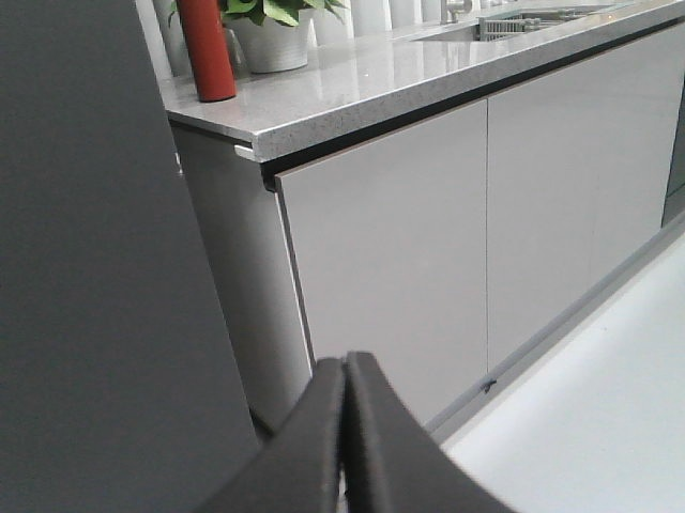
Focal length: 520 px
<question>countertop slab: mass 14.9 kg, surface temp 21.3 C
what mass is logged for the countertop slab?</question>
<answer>14.9 kg</answer>
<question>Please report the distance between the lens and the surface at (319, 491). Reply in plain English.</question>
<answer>Measured from the camera, the surface at (319, 491) is 0.066 m away.</answer>
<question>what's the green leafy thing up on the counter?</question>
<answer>a potted plant</answer>
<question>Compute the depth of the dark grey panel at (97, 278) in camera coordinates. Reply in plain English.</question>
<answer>The estimated depth of the dark grey panel at (97, 278) from the camera is 0.569 m.</answer>
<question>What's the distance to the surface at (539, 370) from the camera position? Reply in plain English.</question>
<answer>The distance from the camera to the surface at (539, 370) is 1.407 m.</answer>
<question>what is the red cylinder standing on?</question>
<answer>It's standing on the grey countertop, near its end.</answer>
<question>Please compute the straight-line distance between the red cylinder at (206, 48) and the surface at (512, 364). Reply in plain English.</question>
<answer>The real-world distance between the red cylinder at (206, 48) and the surface at (512, 364) is approximately 1.053 m.</answer>
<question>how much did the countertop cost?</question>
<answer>Can't tell the countertop's price from a photo.</answer>
